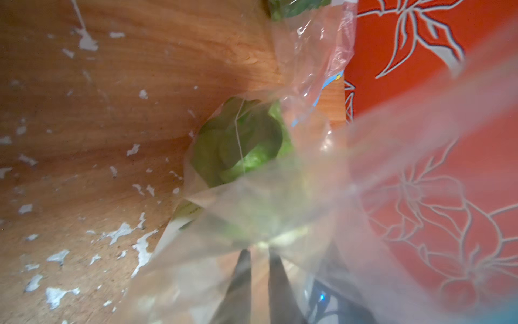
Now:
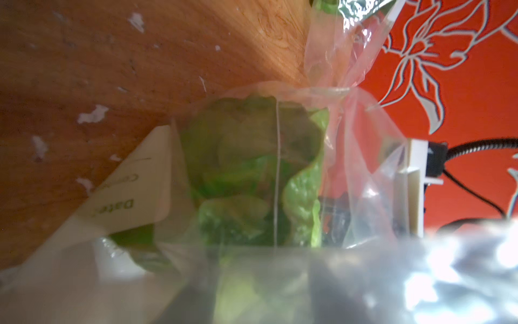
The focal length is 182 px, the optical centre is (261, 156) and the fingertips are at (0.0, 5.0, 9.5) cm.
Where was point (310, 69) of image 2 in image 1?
[285, 69]
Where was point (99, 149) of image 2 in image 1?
[139, 167]
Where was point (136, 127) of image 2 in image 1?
[156, 150]
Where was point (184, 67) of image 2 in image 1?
[176, 108]
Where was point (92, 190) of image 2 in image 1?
[141, 190]
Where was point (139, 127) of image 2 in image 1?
[157, 150]
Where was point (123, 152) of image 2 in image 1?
[152, 167]
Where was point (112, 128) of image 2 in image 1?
[143, 155]
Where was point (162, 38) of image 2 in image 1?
[158, 97]
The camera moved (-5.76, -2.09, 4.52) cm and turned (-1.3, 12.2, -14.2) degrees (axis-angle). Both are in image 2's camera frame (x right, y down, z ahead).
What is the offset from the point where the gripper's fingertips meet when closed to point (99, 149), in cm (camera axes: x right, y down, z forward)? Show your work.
Same point in image 1: (139, 167)
Lens distortion: small
Without the rotation = (139, 167) rotated by (1.3, -12.2, 14.2) degrees = (74, 123)
Disparity in y = 123 - 149 = -26 px
Pixels from centre = 123 - 156 = -33 px
Depth = (focal length · move down - pixels from centre · move ahead) / disparity = (182 · (-2.09) - (-33) · 4.52) / (-26) = (-380.38 - (-149.16)) / (-26) = -231.22 / (-26) = 8.9 cm
Right of the camera = (x - centre x) · depth / focal length = (99 - 261) · 8.9 / 182 = -7.9 cm
Down from the camera = (y - centre y) · depth / focal length = (149 - 156) · 8.9 / 182 = -0.3 cm
From the fingertips = (right, down, depth) - fingertips = (-7.9, -0.3, 8.9) - (0.0, 5.0, 9.5) = (-7.9, -5.3, -0.6) cm
Would closing now pinch that exact spot? no
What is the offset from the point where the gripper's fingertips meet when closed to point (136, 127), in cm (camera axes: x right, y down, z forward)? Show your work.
Same point in image 1: (156, 150)
Lens distortion: small
Without the rotation = (156, 150) rotated by (1.3, -12.2, 14.2) degrees = (103, 109)
Disparity in x = 103 - 136 = -33 px
Pixels from centre = 103 - 261 = -158 px
Depth = (focal length · move right - pixels from centre · move ahead) / disparity = (182 · (-5.76) - (-158) · 4.52) / (-33) = (-1048.32 - (-714.16)) / (-33) = -334.16 / (-33) = 10.1 cm
Right of the camera = (x - centre x) · depth / focal length = (136 - 261) · 10.1 / 182 = -6.9 cm
Down from the camera = (y - centre y) · depth / focal length = (127 - 156) · 10.1 / 182 = -1.6 cm
From the fingertips = (right, down, depth) - fingertips = (-6.9, -1.6, 10.1) - (0.0, 5.0, 9.5) = (-6.9, -6.6, 0.6) cm
Would closing now pinch that exact spot? no
